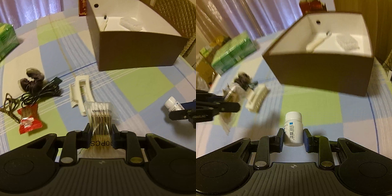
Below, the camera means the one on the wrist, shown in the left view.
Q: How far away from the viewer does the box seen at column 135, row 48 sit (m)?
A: 0.241 m
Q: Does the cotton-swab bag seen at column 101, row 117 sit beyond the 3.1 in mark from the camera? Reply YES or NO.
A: YES
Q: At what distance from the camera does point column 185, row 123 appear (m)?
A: 0.230 m
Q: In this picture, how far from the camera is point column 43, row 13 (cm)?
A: 104.1 cm
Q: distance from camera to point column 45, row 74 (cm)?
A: 29.0 cm
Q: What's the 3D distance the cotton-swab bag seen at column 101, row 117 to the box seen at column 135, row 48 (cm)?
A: 18.5 cm
